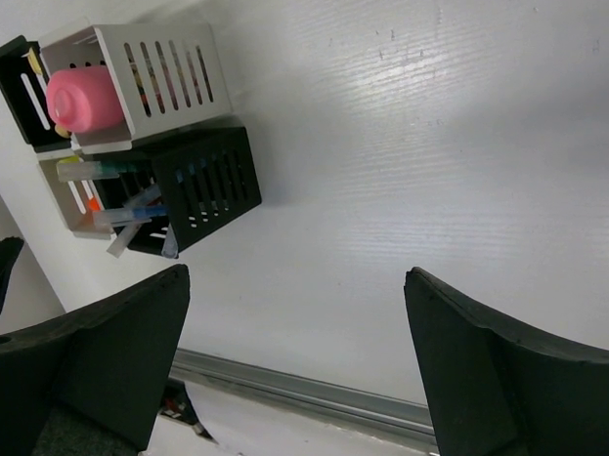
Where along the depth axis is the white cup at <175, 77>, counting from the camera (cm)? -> approx. 29.0 centimeters
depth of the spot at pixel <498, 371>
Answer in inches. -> approx. 2.9 inches
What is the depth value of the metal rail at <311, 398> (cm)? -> approx. 48.0 centimeters
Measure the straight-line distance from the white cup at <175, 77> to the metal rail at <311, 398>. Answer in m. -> approx. 0.394 meters
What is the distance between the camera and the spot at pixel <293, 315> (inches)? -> approx. 16.7 inches
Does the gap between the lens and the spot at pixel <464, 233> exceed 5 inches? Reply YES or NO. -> YES
